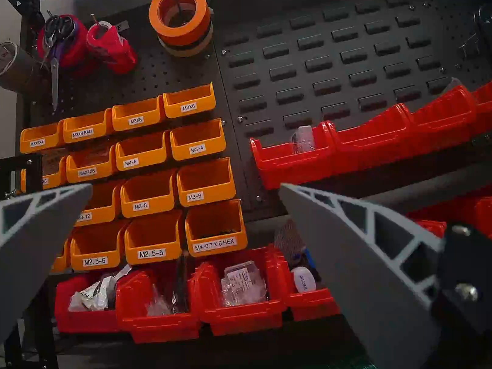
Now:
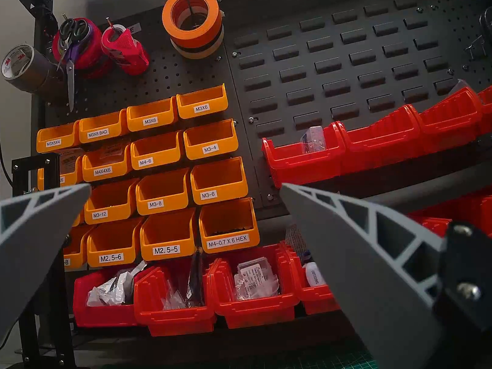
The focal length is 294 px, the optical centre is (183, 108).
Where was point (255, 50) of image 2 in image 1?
[244, 48]
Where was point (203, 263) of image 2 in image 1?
[188, 267]
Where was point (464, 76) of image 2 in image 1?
[458, 74]
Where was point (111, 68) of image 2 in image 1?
[97, 66]
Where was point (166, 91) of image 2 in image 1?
[154, 90]
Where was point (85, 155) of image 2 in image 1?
[69, 156]
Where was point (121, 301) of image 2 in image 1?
[104, 306]
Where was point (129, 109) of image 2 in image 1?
[115, 108]
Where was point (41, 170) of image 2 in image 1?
[23, 171]
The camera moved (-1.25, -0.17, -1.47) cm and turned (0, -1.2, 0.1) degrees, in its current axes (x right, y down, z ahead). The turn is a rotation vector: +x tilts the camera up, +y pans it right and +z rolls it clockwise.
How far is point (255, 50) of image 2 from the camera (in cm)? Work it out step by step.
In image 1: (244, 48)
Lens distortion: small
With the camera's turn undone = (244, 48) rotated by (0, 1.2, -0.1) degrees = (250, 48)
Disparity in x = 250 - 255 = -5 px, too small to triangulate
Depth: about 62.6 cm
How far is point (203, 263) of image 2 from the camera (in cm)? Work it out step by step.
In image 1: (188, 267)
Lens distortion: small
With the camera's turn undone = (188, 267) rotated by (0, 1.2, -0.1) degrees = (194, 267)
Disparity in x = 194 - 203 = -9 px, too small to triangulate
Depth: about 45.2 cm
